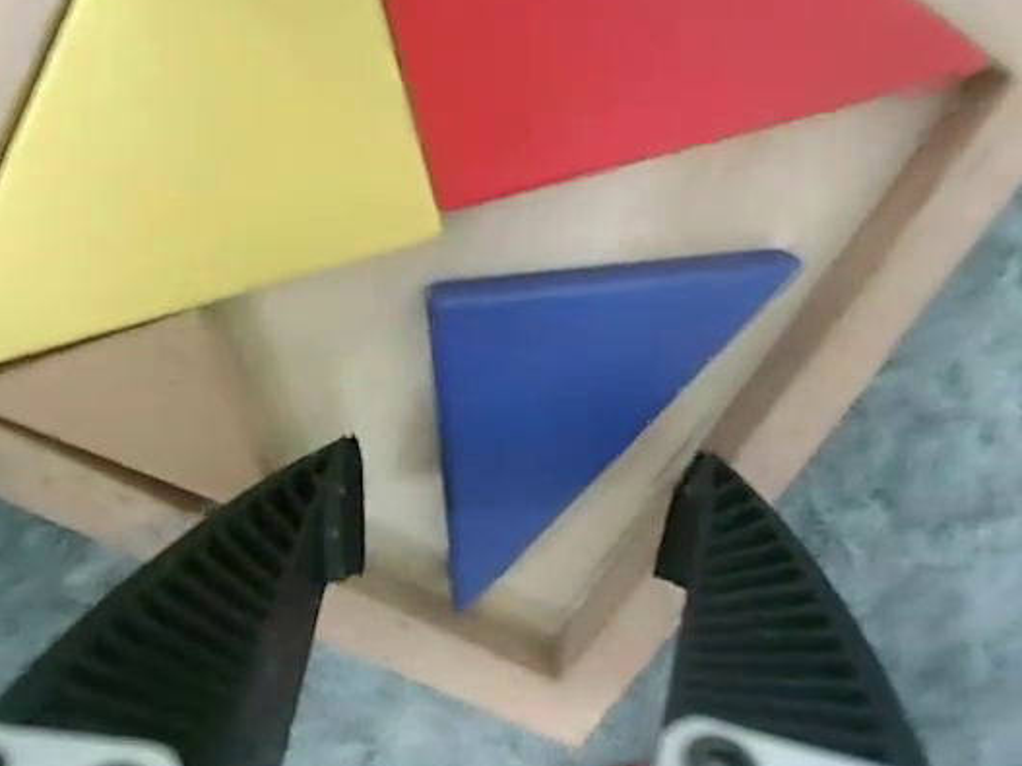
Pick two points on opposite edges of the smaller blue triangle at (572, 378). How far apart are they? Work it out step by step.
Actual span ≈ 3.3 cm
Edges: (470, 279), (634, 439)
Span in the image = √((634 - 470)² + (439 - 279)²) = 229 px
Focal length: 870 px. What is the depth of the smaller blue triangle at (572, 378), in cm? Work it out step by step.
Distance = focal length · actual span / span in the image = 870 · 3.3 / 229 = 12.5 cm
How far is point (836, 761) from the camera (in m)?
0.072
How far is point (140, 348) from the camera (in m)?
0.111
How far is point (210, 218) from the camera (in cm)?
10.5
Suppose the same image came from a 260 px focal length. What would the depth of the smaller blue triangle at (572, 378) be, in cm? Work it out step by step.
Distance = focal length · actual span / span in the image = 260 · 3.3 / 229 = 3.7 cm
